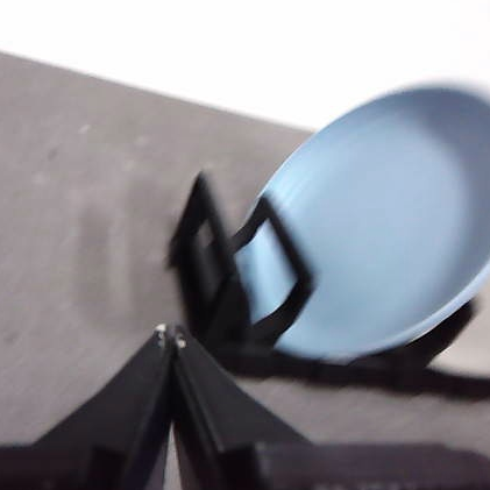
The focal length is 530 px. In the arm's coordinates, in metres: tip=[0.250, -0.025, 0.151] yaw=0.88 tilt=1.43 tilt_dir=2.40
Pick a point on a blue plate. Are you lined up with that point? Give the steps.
Blue plate: at (395, 225)
Going straight down, the gripper lands: below the picture
Error right in the picture ≈ 0.166 m
Error up in the picture ≈ 0.209 m
Picture right, in the arm's axes = (cos(yaw), sin(yaw)) = (cos(0.88), sin(0.88)) = (0.637, 0.771)
Picture up, in the arm's axes = (-sin(yaw), cos(yaw)) = (-0.771, 0.637)
Move = error right × picture right + error up × picture up = 0.166 × (0.637, 0.771) + 0.209 × (-0.771, 0.637) = (-0.055, 0.261) m
New position = tip + move = (0.250, -0.025) + (-0.055, 0.261) = (0.195, 0.236) m
Length of the move = √((-0.055)² + 0.261²) = 0.267 m
Lined up (within 0.02 m)? 0.267 ≥ 0.02, so no
